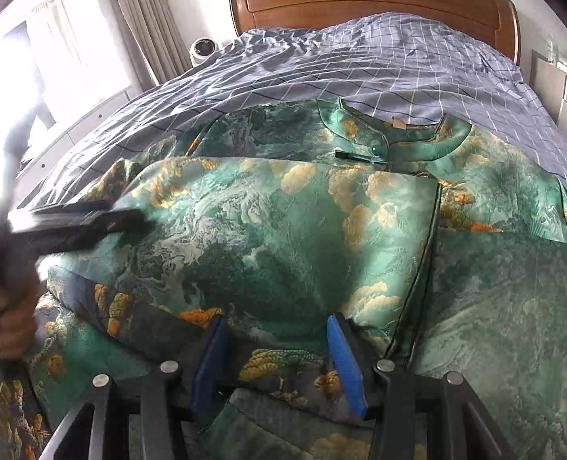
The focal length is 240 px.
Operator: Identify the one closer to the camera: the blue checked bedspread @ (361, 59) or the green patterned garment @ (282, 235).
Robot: Should be the green patterned garment.
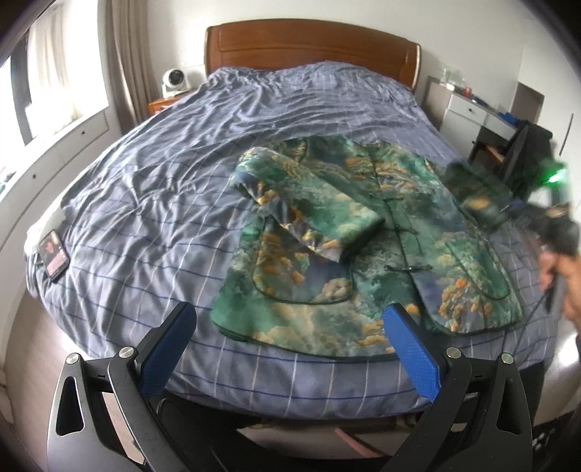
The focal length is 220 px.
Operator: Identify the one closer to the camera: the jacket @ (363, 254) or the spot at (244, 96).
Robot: Should be the jacket @ (363, 254).
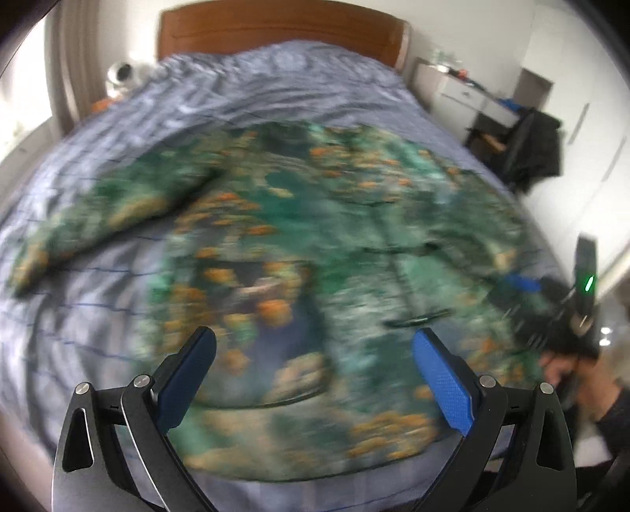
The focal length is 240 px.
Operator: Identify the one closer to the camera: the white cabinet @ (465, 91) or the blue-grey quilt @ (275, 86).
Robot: Should be the blue-grey quilt.
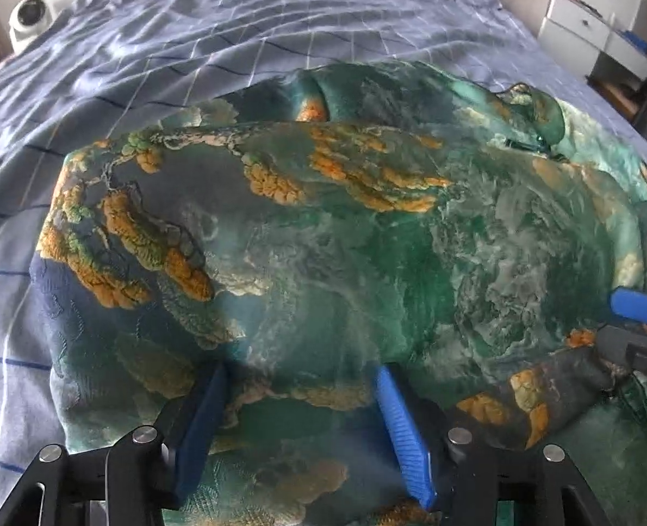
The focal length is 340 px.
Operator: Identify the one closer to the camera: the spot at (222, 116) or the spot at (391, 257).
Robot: Should be the spot at (391, 257).
